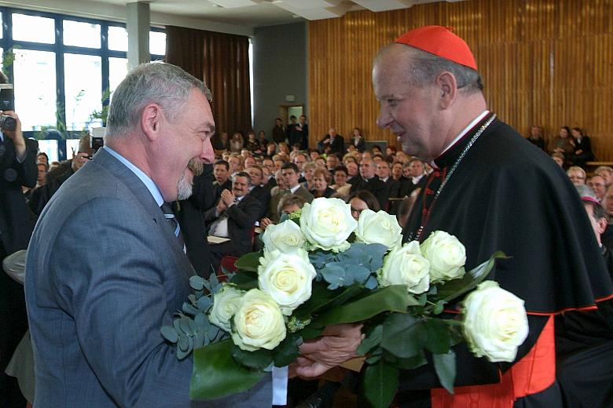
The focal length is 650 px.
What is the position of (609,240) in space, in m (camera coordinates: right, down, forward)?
(2.12, 0.26, 4.52)

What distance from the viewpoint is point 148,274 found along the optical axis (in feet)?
4.71

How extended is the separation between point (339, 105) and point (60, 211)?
19839mm

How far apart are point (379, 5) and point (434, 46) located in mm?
15548

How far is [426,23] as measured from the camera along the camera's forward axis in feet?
61.9

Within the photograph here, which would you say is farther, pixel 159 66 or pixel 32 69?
pixel 32 69

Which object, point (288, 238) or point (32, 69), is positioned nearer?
point (288, 238)

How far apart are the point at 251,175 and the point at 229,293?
336 inches

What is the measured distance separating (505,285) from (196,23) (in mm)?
21810

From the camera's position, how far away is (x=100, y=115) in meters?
17.0

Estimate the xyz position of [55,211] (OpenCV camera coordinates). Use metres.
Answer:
(-0.58, 0.02, 1.49)

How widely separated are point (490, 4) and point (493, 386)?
1755 cm

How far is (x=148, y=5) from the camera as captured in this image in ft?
62.2

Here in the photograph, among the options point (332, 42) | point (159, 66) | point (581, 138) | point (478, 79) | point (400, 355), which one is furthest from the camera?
point (332, 42)

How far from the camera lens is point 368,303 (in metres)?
1.28

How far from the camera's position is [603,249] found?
12.0 ft

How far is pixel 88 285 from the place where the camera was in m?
1.35

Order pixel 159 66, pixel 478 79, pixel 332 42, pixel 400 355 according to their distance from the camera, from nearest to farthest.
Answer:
pixel 400 355 < pixel 159 66 < pixel 478 79 < pixel 332 42

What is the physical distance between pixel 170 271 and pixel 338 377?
3.94ft

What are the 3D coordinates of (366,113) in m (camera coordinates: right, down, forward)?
(1.89, -2.85, 20.33)

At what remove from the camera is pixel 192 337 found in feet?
4.58

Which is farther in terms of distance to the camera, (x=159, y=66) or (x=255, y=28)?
(x=255, y=28)

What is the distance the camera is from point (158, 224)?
1630mm
